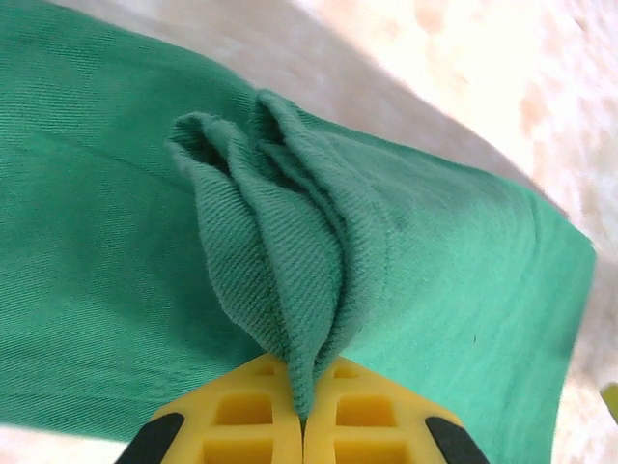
What's the depth of the surface at (496, 296) in this frame? (in mm) Number only.
318

Check: the surface at (513, 89) nearer than 600 mm to camera?
Yes

Depth of the surface at (481, 42) from the viewer? (in mm) Number only.
301

Find the depth of the surface at (529, 397). (in mm) Number only.
367

Tell me the distance from the viewpoint to the surface at (531, 278). (in mm) Number only.
341

The surface at (483, 64) is less than 200 mm from camera, true?
No

Depth of the surface at (552, 61) from the viewer? (in mm) Number only.
336

